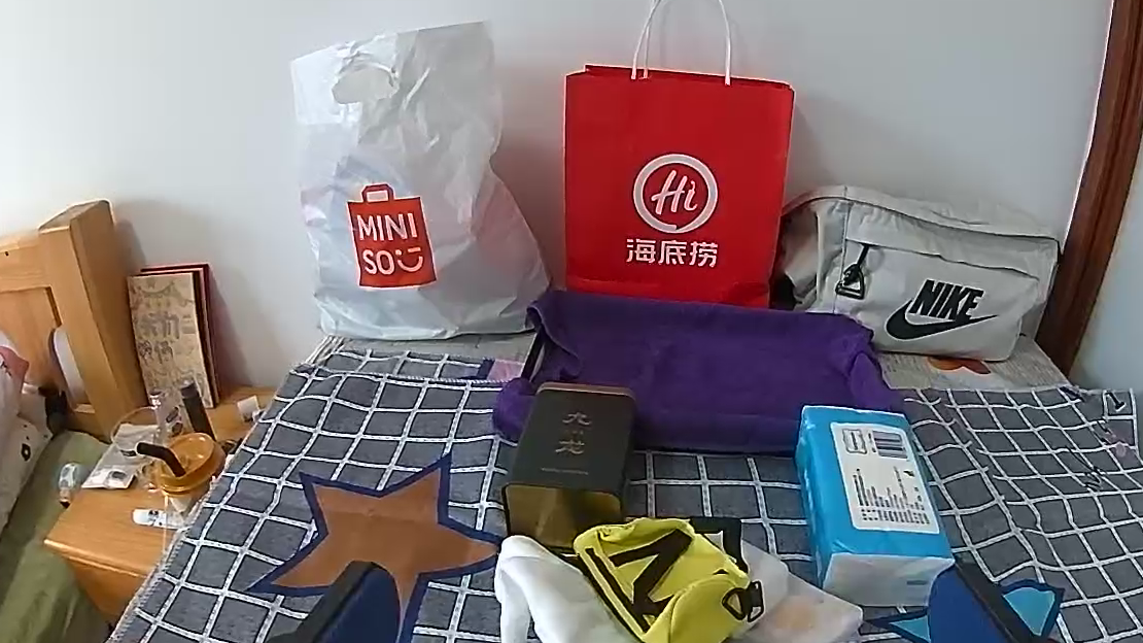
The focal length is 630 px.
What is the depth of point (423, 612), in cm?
36.9
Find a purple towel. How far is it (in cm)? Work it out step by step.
Pixel: (718, 375)
Opposite edges: (528, 364), (885, 385)
Size in pixels = √((885 − 528)² + (385 − 364)²) = 358 px
Real size ≈ 34.9 cm
Depth = focal length × real size ÷ size in pixels = 630 × 34.9 ÷ 358 = 61.4 cm
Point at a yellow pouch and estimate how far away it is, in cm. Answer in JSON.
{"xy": [666, 580], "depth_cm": 35.5}
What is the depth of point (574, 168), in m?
0.617
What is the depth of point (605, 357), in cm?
64.4
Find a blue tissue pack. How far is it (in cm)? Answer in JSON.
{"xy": [872, 519], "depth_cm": 40.1}
